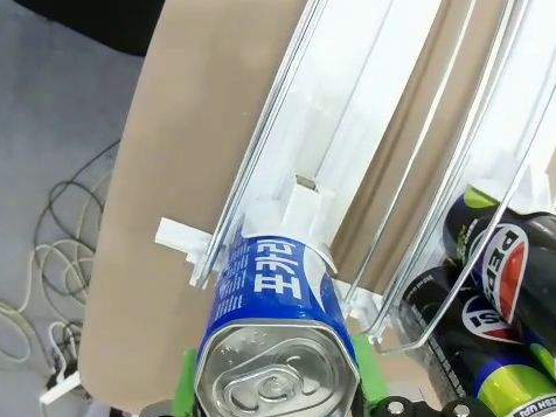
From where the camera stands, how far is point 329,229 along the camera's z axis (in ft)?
0.83

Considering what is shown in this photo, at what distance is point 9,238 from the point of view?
118.3 cm

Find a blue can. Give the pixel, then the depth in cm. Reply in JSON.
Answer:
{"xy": [277, 329], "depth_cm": 11.6}

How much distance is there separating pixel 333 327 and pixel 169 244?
16.2 cm

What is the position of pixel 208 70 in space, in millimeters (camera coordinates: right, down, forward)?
(-39, -78, 228)

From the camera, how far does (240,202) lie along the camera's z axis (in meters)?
0.24

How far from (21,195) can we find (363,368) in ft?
4.34

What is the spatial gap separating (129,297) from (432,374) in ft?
0.65

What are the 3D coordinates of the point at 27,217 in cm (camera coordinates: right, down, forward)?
(-78.6, 1.6, 116.9)

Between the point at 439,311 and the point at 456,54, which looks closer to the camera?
the point at 439,311

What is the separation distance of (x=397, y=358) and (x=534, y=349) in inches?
5.90

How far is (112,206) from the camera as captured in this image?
0.25 metres

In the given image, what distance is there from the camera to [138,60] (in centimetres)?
107.7

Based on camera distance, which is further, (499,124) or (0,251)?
(0,251)

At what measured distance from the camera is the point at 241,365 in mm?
115

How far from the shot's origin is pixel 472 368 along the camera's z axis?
0.554ft

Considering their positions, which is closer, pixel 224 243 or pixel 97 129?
pixel 224 243

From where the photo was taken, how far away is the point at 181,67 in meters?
0.23
